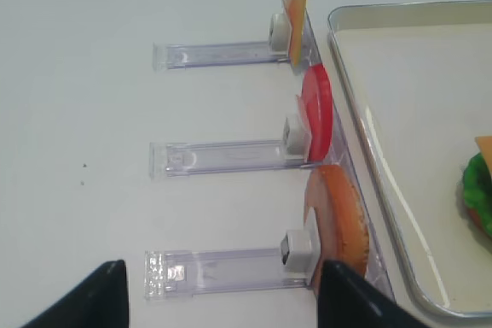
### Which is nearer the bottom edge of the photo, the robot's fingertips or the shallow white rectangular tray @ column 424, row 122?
the robot's fingertips

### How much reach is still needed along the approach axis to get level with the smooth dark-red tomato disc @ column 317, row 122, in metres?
0.230 metres

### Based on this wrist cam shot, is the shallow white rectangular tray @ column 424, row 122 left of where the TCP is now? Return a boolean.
false

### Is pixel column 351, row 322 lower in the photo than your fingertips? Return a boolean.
true

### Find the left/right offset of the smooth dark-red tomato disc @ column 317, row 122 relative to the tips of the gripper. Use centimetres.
8.0 centimetres right

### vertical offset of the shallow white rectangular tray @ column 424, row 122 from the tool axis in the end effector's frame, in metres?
0.029 metres down

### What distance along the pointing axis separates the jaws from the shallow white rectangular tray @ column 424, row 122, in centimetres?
30.4 centimetres

